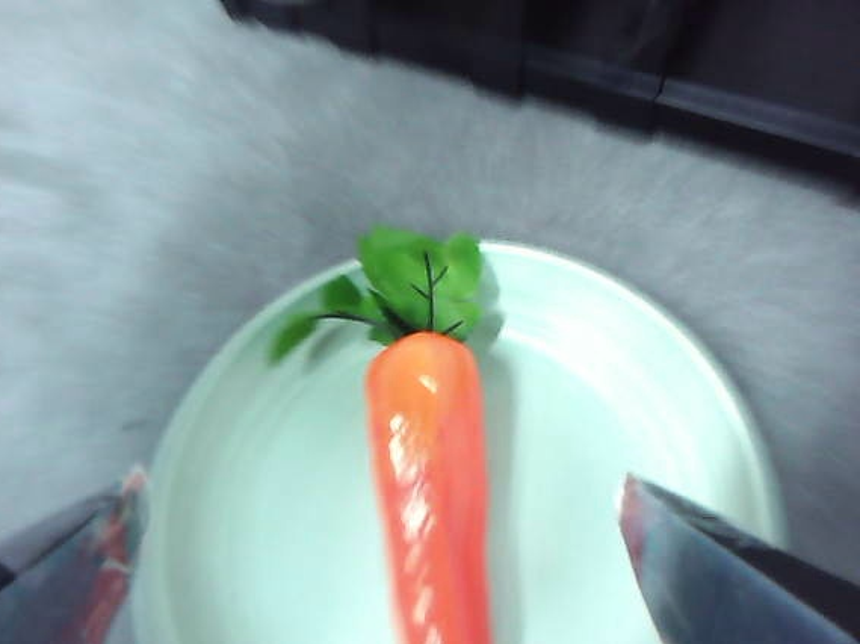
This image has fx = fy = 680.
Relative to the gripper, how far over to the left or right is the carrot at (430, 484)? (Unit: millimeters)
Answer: right by 13mm
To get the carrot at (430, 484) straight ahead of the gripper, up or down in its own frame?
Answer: down
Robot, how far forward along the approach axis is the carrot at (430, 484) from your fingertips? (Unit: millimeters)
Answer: 66mm
